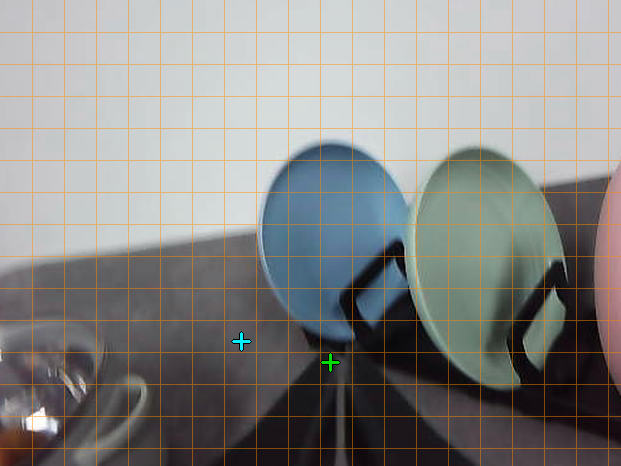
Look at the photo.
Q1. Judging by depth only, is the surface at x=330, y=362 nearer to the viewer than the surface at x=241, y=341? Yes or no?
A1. Yes.

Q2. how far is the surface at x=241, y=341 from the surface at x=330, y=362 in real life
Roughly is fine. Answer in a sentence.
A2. The surface at x=330, y=362 and the surface at x=241, y=341 sit about 0.56 m from each other.

